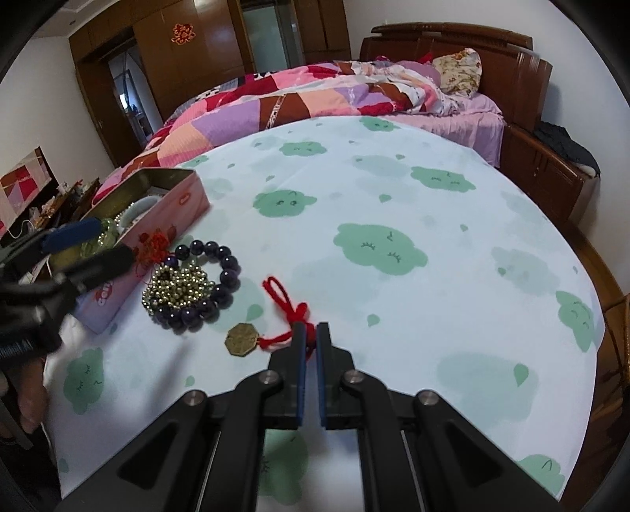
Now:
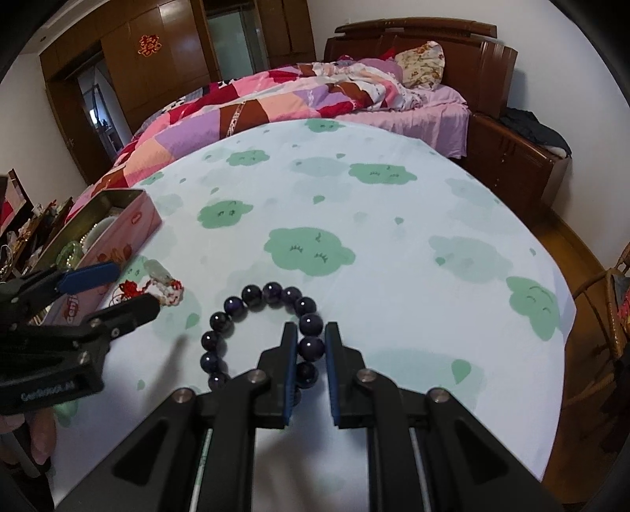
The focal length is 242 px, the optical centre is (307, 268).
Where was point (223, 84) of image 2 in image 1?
[259, 76]
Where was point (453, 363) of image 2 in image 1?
[515, 367]
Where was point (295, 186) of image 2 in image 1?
[359, 183]
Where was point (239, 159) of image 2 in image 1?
[293, 149]
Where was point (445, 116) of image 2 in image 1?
[481, 125]
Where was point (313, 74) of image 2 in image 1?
[352, 72]
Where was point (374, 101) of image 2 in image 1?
[414, 104]
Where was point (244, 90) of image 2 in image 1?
[284, 83]
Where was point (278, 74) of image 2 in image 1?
[317, 70]
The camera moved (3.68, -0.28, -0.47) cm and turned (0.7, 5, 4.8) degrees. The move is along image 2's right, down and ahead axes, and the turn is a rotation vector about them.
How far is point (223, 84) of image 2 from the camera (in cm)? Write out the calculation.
In image 1: (259, 76)
Lens distortion: too large to triangulate
Estimated depth ≈ 150.2 cm
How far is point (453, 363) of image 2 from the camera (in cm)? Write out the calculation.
In image 1: (515, 367)
Lens distortion: too large to triangulate
Estimated depth ≈ 10.6 cm
